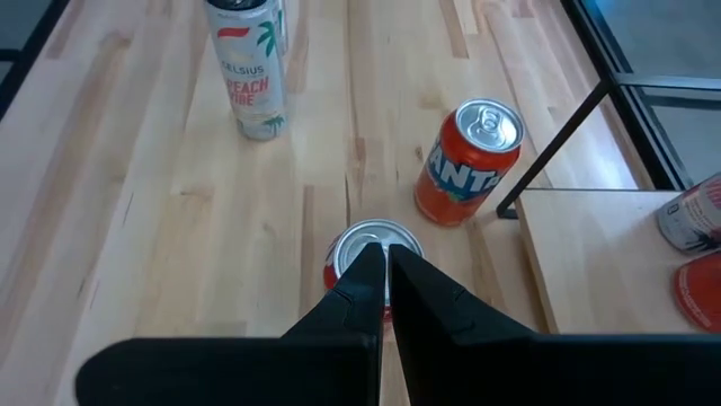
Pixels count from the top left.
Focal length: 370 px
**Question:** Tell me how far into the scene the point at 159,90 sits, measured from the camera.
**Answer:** 42.4 cm or so.

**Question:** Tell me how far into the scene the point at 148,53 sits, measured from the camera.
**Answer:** 45.2 cm or so.

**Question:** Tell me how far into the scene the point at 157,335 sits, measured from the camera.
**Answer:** 29.8 cm or so.

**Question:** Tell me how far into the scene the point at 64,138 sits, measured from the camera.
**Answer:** 38.0 cm or so.

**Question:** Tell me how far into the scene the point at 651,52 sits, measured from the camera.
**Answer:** 195.3 cm or so.

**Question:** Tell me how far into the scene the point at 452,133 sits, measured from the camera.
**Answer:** 28.1 cm or so.

